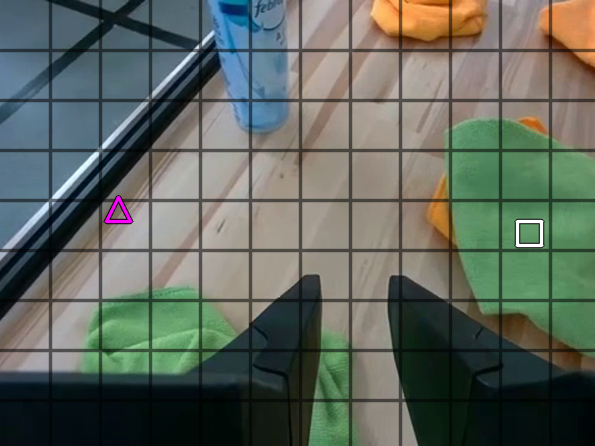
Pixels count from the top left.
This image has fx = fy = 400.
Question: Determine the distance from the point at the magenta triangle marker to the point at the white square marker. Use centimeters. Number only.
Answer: 33.6

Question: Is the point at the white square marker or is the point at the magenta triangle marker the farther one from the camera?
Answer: point at the magenta triangle marker

